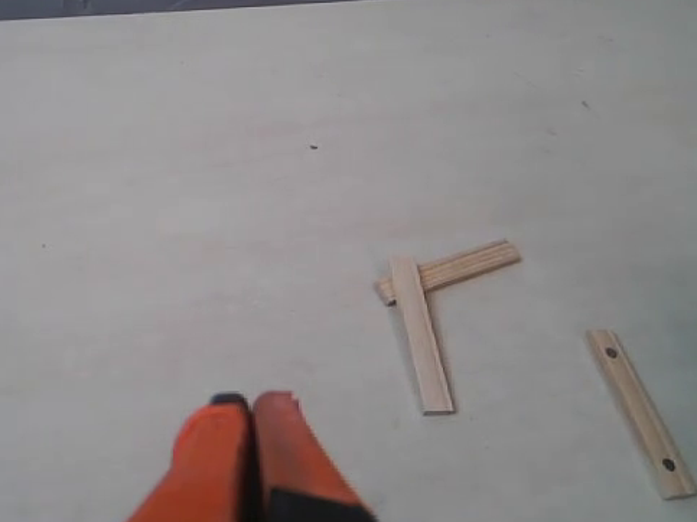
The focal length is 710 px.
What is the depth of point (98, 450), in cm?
39.4
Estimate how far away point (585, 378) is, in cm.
45.4
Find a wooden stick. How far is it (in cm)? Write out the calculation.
Location: (657, 444)
Edge pixels: (599, 330), (682, 497)
Span in the image = sqrt((682 - 599)**2 + (497 - 330)**2) = 186 px
Real span ~ 11.0 cm
Depth = focal length * real span / span in the image = 710 * 11.0 / 186 = 42.0 cm
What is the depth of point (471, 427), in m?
0.424
